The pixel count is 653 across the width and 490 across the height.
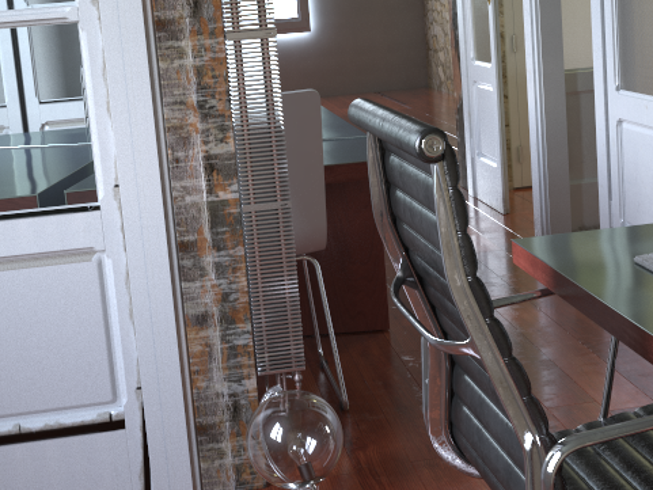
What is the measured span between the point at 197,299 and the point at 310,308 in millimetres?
1032

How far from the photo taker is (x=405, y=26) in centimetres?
1250

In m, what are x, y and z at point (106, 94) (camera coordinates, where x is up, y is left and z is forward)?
(0.34, 0.50, 2.72)

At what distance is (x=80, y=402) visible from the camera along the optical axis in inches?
113

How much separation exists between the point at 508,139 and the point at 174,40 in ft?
13.1

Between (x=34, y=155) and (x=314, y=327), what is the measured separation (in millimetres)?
1348

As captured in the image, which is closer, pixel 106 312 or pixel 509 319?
pixel 106 312

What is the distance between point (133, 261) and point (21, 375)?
0.38 m

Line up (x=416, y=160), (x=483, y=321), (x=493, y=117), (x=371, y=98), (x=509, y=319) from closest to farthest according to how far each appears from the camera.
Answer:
(x=483, y=321) → (x=416, y=160) → (x=509, y=319) → (x=493, y=117) → (x=371, y=98)

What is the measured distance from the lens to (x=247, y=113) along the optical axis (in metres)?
2.73

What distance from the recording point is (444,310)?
1710 millimetres

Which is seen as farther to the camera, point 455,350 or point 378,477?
point 378,477

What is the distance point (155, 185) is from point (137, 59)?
290 mm

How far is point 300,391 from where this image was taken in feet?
8.94

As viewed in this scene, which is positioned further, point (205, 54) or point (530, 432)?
point (205, 54)

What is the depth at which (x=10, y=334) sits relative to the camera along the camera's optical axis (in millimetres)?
2810

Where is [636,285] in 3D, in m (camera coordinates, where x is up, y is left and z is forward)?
(-0.06, -0.44, 1.71)

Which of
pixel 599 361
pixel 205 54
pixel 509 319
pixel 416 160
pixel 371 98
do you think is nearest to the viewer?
pixel 416 160

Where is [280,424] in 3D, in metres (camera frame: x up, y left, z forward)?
(-0.39, 0.10, 2.64)

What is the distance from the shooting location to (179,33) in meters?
2.69

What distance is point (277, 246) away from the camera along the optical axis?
9.20ft

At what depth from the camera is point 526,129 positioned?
253 inches

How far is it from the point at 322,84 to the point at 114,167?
9.87 m
